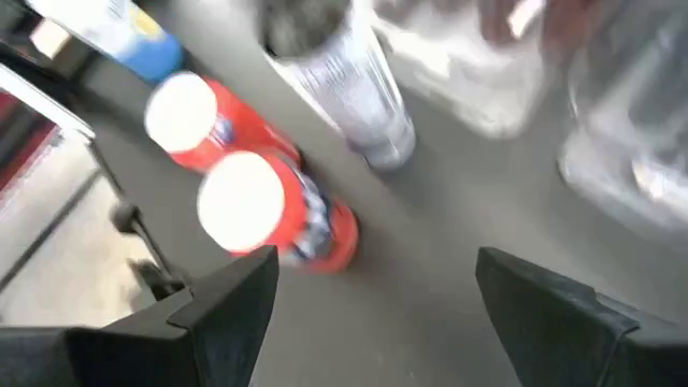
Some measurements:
<question>Please tell me the depth of the point at (597, 118) as seen from the camera. Give it in mm. Don't use digits.</question>
<answer>two hundred sixty-two millimetres</answer>
<question>Tell which is farther away: the point at (555, 247) or the point at (172, 44).</question>
<answer>the point at (172, 44)</answer>
<question>Could you estimate how far the point at (552, 325) is from the camera? Give it in mm. Don't use digits.</question>
<answer>seventy-four millimetres</answer>
<question>depth from camera for the point at (660, 65)
Give it in mm. Don't use digits.</question>
<answer>two hundred fifty-five millimetres</answer>
<question>The point at (301, 298) further away than the point at (476, 321)? Yes or no?</question>
<answer>yes</answer>
